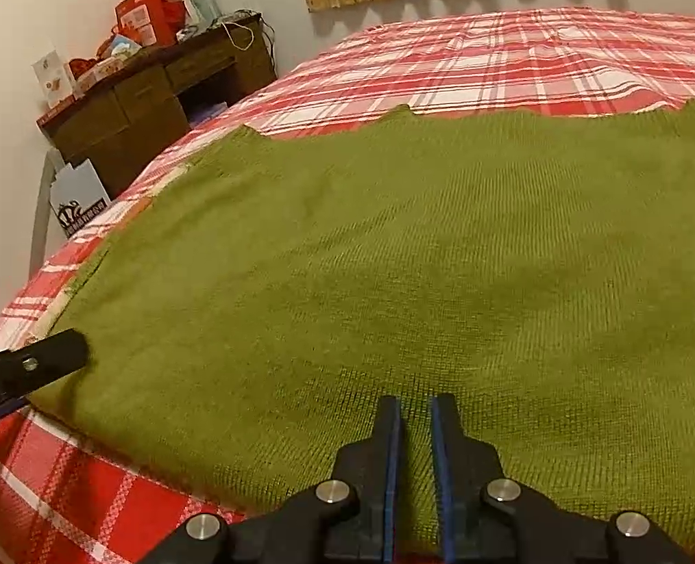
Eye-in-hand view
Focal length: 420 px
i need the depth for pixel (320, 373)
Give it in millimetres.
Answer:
I'd say 127 millimetres.
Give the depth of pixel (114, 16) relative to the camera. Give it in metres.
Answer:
About 1.656 metres from the camera.
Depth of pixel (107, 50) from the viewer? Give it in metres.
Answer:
I'd say 1.543 metres.
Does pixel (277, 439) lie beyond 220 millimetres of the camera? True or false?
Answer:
false
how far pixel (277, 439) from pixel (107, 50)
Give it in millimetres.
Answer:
Straight line: 2158 millimetres.
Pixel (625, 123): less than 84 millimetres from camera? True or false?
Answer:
false
